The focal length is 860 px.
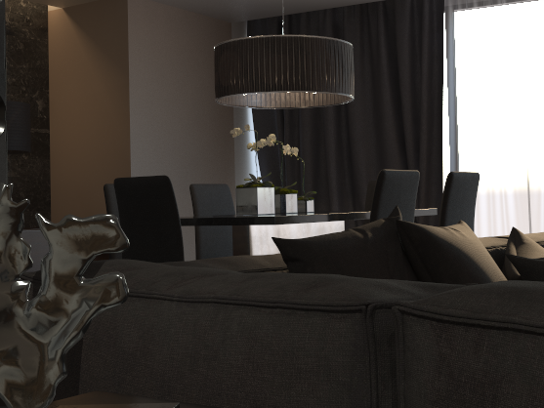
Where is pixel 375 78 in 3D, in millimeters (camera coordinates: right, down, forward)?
(906, -1100, 7447)

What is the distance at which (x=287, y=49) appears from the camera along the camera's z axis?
459 centimetres

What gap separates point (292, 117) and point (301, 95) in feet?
10.3

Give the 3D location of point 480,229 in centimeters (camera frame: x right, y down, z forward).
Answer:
(174, 22, 709)

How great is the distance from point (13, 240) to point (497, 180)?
6448mm

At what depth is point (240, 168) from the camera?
26.4 ft

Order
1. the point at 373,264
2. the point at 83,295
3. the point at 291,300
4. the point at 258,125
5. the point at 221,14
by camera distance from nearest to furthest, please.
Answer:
1. the point at 83,295
2. the point at 291,300
3. the point at 373,264
4. the point at 221,14
5. the point at 258,125

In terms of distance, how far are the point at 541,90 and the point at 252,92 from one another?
323cm

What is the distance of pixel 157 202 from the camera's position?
4.08m

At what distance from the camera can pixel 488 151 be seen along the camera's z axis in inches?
279

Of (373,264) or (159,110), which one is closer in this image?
(373,264)

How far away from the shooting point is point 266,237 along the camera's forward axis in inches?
185

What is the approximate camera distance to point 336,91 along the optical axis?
469 cm

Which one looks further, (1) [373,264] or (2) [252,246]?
(2) [252,246]

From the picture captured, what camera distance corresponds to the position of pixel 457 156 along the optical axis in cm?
724

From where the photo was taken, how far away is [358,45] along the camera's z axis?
751 centimetres

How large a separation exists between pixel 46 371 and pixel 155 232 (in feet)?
10.4

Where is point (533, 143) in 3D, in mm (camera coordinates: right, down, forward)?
(2145, -490, 6850)

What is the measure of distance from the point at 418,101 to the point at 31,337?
21.6ft

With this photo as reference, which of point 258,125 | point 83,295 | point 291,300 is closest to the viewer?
point 83,295

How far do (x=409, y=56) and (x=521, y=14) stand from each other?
1000mm

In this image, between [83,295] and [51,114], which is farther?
[51,114]

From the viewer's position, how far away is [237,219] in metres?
4.18
